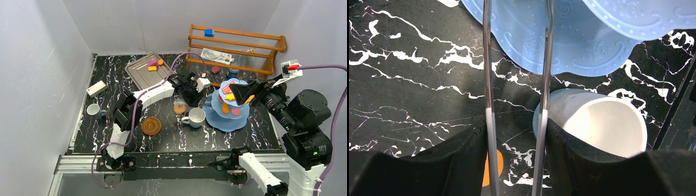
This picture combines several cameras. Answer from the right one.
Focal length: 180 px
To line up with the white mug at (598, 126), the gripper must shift right.
